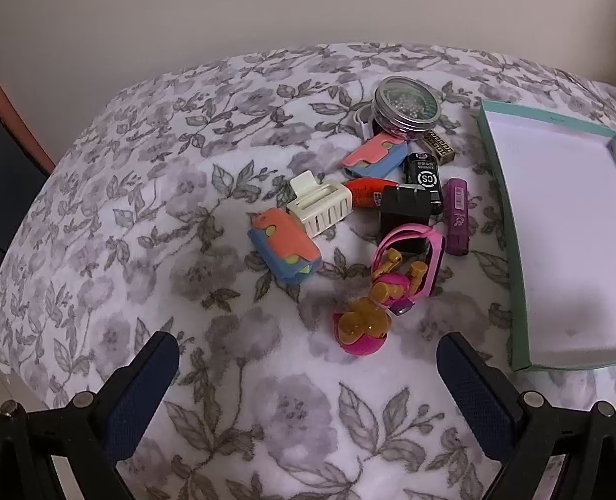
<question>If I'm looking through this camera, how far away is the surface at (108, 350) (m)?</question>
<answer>0.256 meters.</answer>
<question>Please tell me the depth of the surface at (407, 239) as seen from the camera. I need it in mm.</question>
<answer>207 millimeters.</answer>
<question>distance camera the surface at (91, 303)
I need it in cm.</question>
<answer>29.1 centimeters.</answer>
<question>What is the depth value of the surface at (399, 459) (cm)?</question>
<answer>16.9 centimeters.</answer>
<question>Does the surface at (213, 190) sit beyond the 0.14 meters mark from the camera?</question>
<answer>Yes.</answer>
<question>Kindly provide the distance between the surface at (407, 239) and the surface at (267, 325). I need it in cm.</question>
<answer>12.8 centimeters.</answer>
